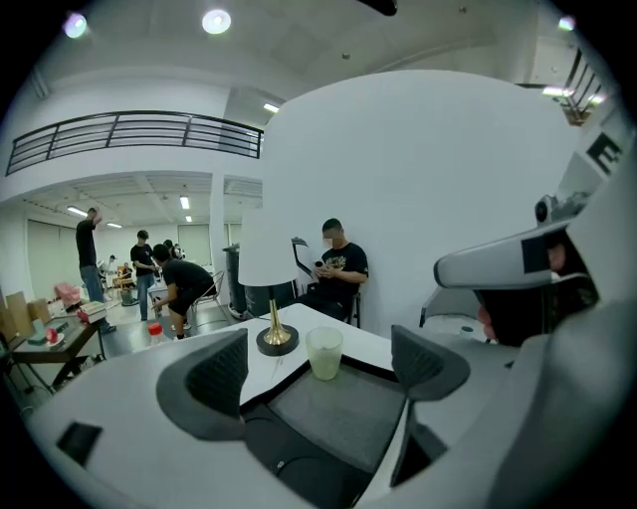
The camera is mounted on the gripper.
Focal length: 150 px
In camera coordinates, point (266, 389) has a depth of 25 centimeters.
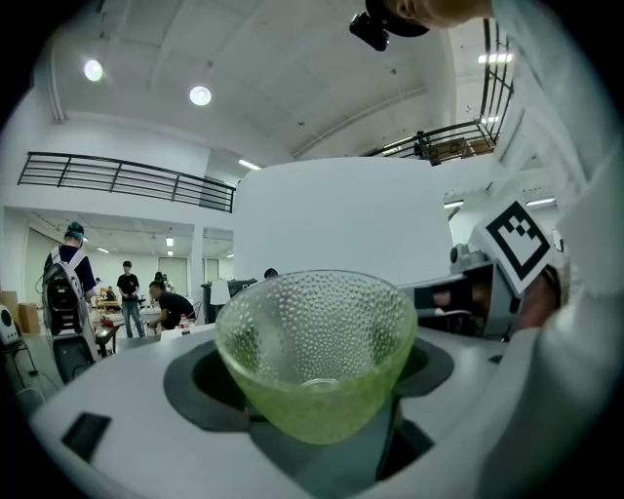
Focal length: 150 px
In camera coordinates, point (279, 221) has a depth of 230 centimeters.
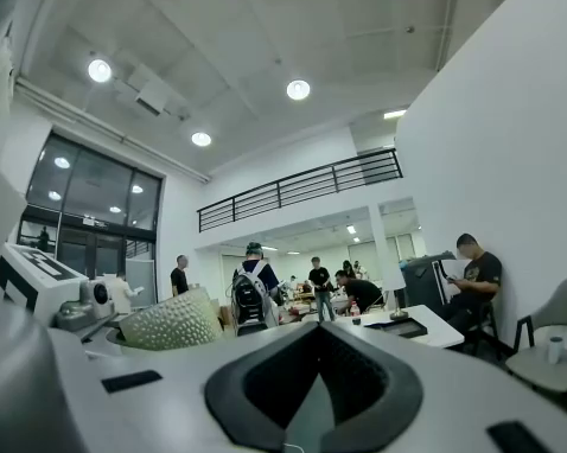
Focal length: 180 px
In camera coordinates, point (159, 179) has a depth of 533 centimeters.
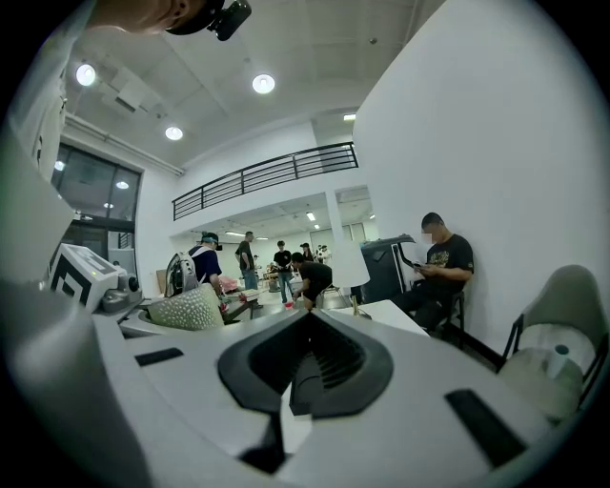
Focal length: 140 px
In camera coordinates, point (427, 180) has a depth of 112 centimeters.
